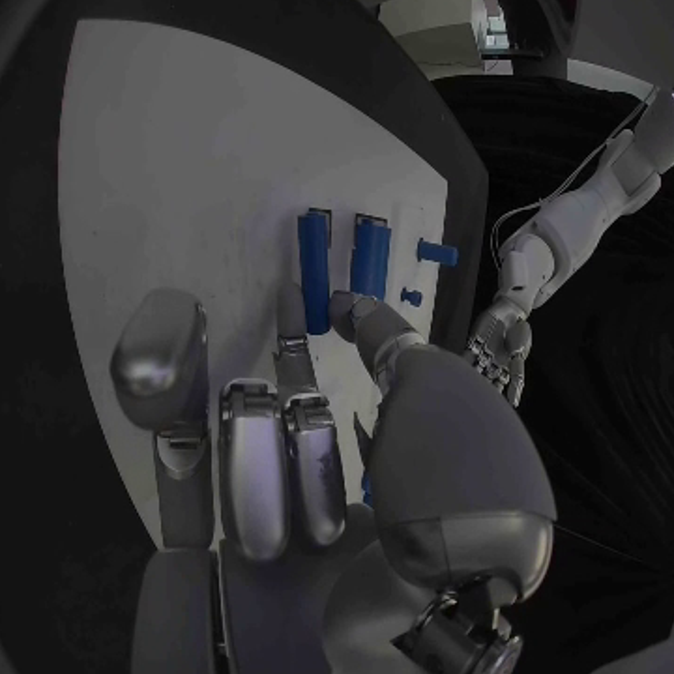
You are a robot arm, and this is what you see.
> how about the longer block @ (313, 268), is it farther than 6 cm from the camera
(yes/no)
yes
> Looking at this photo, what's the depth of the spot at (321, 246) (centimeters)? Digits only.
13.1
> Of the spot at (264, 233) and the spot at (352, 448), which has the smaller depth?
spot at (264, 233)
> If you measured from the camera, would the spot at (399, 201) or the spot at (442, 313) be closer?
spot at (399, 201)
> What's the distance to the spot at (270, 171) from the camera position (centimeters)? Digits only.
12.1
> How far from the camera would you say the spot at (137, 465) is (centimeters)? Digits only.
9.2
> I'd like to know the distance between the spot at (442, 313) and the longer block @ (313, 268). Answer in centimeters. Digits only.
33.2
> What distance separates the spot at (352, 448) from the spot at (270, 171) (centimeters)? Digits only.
21.0
